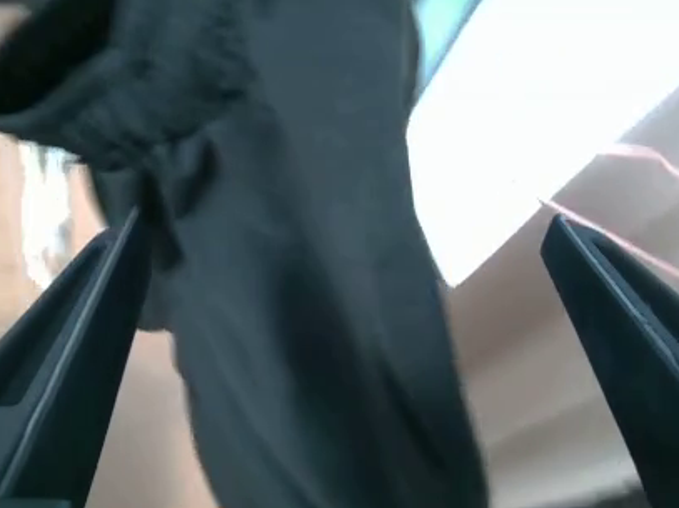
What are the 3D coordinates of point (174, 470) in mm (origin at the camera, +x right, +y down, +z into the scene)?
(-340, 446, 1077)

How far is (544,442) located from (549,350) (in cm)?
19.8

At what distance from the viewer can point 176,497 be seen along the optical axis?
3.444 feet

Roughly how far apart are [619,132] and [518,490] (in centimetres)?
63.7

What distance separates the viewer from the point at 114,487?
1020 mm

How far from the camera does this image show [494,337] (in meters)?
1.062

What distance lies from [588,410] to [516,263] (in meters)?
0.265

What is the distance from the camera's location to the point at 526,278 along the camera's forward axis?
3.054 feet

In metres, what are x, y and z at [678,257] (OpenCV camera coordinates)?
(0.417, 0.004, 0.681)

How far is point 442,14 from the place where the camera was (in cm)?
108.7

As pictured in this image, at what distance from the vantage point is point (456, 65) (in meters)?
1.092

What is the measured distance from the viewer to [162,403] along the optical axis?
114.2 centimetres

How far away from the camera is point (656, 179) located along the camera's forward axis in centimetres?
72.4

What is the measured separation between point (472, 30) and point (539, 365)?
24.64 inches

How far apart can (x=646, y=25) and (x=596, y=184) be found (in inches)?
8.23

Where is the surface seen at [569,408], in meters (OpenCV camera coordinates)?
(0.395, 0.267, 0.941)

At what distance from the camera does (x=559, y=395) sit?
0.936 m
